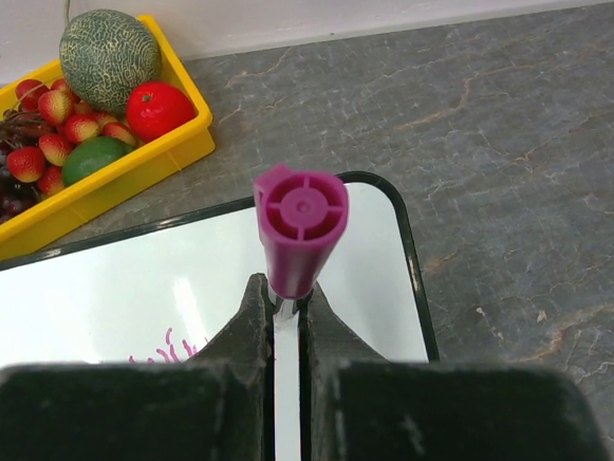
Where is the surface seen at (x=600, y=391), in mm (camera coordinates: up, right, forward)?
(-123, 224, 317)

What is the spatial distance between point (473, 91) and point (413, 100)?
67 millimetres

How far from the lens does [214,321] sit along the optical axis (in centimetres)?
22.5

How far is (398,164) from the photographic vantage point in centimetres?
44.6

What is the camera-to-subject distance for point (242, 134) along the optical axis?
507 millimetres

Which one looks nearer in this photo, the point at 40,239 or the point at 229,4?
the point at 40,239

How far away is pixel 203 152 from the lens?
0.490 metres

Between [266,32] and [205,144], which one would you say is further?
[266,32]

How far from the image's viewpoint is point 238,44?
59.1 centimetres

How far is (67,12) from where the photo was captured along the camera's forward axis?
1.840 ft

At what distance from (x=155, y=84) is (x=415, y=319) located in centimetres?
40.5

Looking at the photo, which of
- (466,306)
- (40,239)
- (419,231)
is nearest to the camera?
(466,306)

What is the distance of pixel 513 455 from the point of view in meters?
0.030

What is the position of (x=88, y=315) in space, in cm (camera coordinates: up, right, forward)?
(-4.9, -12.5, 23.0)

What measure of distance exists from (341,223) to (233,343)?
0.139 feet

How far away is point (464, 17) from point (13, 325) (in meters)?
0.585

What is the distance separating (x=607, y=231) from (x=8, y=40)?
817mm

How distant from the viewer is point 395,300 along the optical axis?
214mm

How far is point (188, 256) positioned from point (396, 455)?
205 mm

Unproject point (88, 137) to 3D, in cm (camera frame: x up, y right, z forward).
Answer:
(10.7, -25.3, 46.9)

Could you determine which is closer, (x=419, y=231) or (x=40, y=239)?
(x=419, y=231)

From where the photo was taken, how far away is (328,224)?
0.064 m

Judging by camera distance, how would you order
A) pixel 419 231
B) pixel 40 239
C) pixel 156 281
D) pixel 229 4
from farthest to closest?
pixel 229 4, pixel 40 239, pixel 419 231, pixel 156 281
